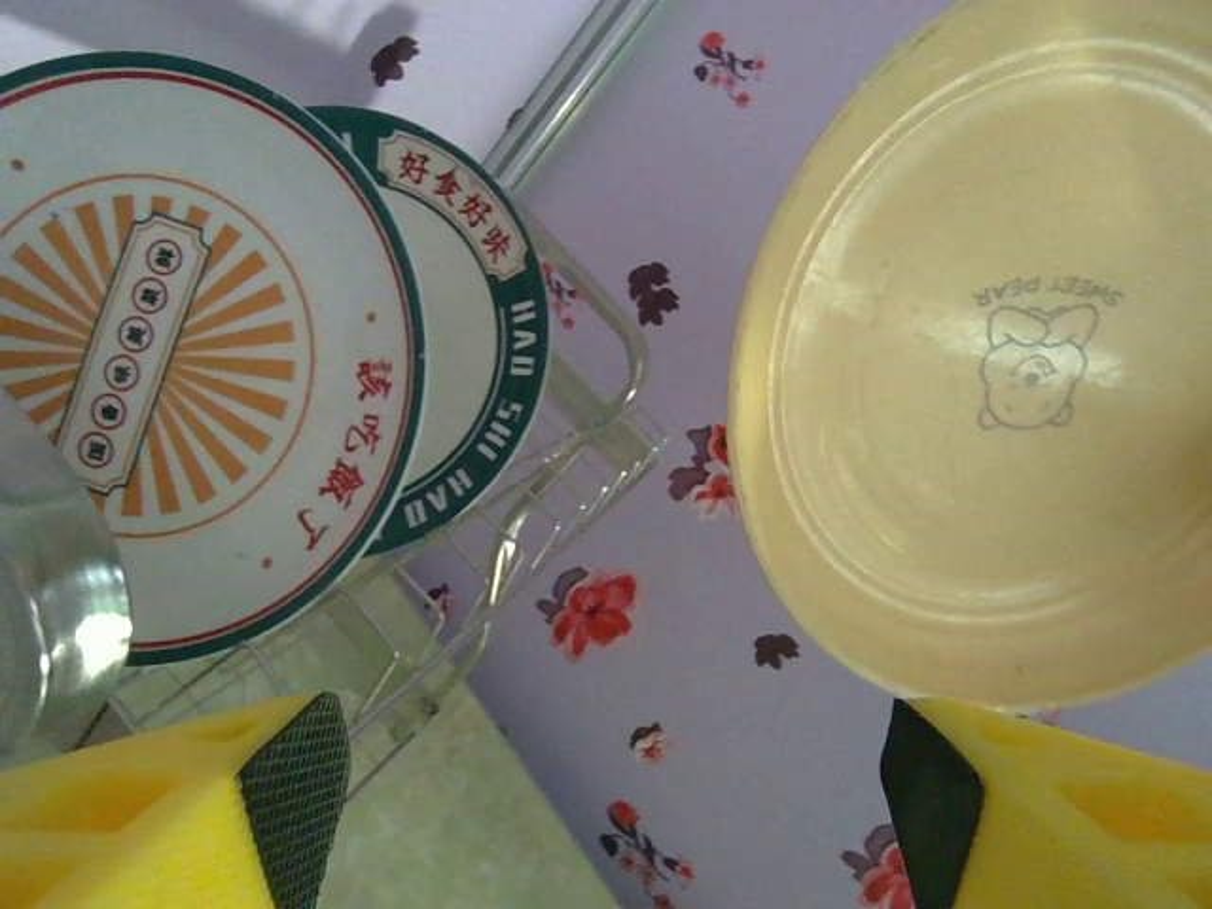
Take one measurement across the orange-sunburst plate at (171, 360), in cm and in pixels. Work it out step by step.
True span ≈ 17.1 cm
Edges: (211, 67), (211, 650)
Apparent span = 650 - 67 = 583 px
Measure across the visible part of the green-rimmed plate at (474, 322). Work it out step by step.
True span ≈ 15.1 cm
Edges: (418, 125), (470, 504)
Apparent span = √((470 - 418)² + (504 - 125)²) = 383 px
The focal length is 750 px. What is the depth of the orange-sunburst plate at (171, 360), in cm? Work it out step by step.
Depth = focal length · true span / apparent span = 750 · 17.1 / 583 = 22.0 cm
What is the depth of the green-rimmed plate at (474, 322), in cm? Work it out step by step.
Depth = focal length · true span / apparent span = 750 · 15.1 / 383 = 29.6 cm
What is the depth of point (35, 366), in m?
0.230
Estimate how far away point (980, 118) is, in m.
0.182
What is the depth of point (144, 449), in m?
0.230
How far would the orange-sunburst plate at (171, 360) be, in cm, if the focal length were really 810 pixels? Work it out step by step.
Depth = focal length · true span / apparent span = 810 · 17.1 / 583 = 23.8 cm
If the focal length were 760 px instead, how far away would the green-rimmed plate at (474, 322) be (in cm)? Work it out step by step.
Depth = focal length · true span / apparent span = 760 · 15.1 / 383 = 30.0 cm
